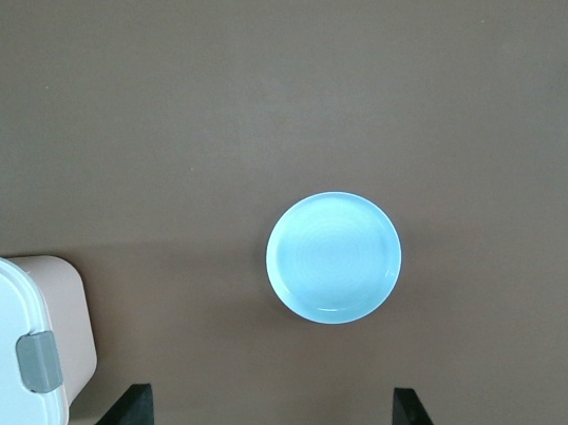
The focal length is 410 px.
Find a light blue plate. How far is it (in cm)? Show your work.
Location: (335, 251)
Edges: (266, 257), (400, 257)
Span in the image = 400 − 266 = 134 px
True span ≈ 18.4 cm
Distance = focal length × true span ÷ span in the image = 410 × 18.4 ÷ 134 = 56.3 cm
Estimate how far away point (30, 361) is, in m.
0.424
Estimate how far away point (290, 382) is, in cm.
60.5
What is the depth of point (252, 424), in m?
0.615
